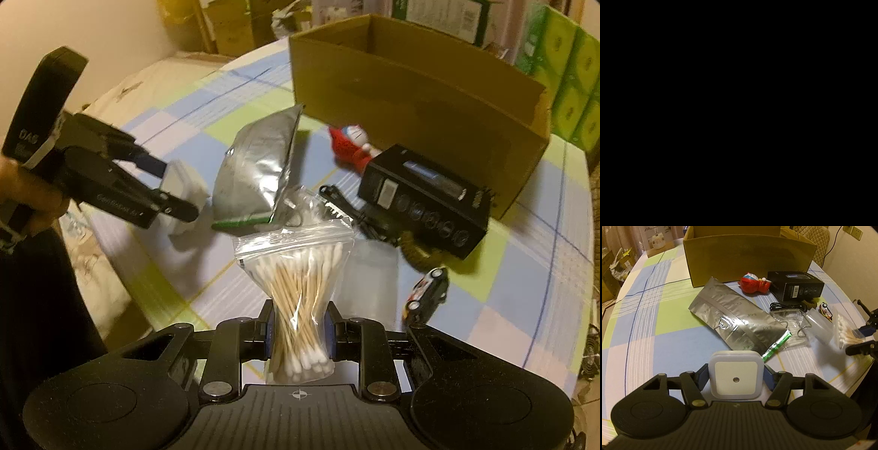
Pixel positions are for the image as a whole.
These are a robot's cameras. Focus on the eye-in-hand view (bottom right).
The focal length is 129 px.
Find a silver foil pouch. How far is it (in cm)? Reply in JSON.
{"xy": [735, 319], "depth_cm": 19.4}
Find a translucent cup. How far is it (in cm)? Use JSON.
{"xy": [819, 327], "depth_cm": 21.5}
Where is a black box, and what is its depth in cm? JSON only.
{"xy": [795, 285], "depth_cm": 23.2}
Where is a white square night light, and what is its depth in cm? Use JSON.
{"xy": [736, 374], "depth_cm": 14.5}
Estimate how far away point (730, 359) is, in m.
0.143
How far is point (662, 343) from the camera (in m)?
0.211
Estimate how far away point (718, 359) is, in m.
0.142
